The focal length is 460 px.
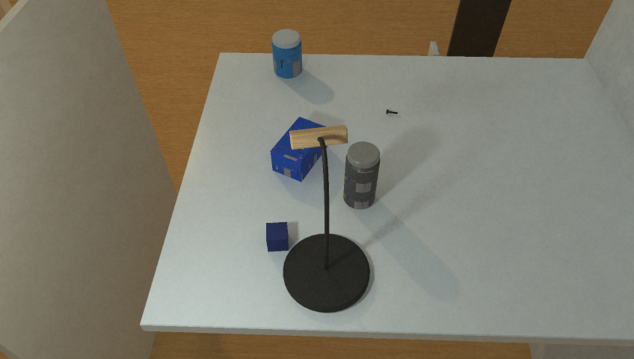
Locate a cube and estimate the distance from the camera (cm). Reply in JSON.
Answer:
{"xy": [277, 236], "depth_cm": 88.5}

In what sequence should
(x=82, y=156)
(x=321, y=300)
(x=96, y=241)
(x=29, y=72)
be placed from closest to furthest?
(x=321, y=300) → (x=29, y=72) → (x=82, y=156) → (x=96, y=241)

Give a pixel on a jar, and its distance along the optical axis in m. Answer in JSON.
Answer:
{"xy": [361, 175], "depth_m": 0.888}

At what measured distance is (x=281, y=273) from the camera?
87.9cm

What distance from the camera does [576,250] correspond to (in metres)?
0.911

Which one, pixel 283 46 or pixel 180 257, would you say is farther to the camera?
pixel 283 46

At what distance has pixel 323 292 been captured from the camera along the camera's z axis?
0.833 meters

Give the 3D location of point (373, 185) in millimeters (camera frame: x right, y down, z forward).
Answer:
(114, 11, 924)

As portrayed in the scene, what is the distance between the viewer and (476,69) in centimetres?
129.9

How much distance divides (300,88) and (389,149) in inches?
12.51

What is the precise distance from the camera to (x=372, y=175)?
0.896 metres

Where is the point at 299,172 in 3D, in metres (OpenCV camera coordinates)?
(-0.039, -0.016, 1.005)

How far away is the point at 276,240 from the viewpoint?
0.881 m

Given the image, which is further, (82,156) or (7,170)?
(82,156)

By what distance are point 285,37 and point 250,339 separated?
1.081m

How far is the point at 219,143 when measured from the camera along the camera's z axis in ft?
3.637

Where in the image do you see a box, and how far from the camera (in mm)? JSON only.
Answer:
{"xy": [297, 158], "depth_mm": 986}

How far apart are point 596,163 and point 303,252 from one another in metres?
0.718

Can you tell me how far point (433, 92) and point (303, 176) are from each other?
460mm

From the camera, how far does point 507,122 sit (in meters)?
1.156
